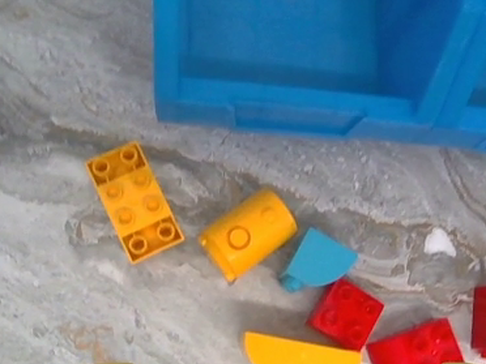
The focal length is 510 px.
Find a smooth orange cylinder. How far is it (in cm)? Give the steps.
Location: (261, 225)
Opposite edges: (212, 260), (286, 207)
Apparent span = sqrt((286 - 212)**2 + (260 - 207)**2) = 91 px
True span ~ 5.0 cm
Depth = focal length * true span / apparent span = 510 * 5.0 / 91 = 28.0 cm
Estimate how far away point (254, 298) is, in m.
0.299
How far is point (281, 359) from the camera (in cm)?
26.3
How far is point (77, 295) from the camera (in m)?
0.284
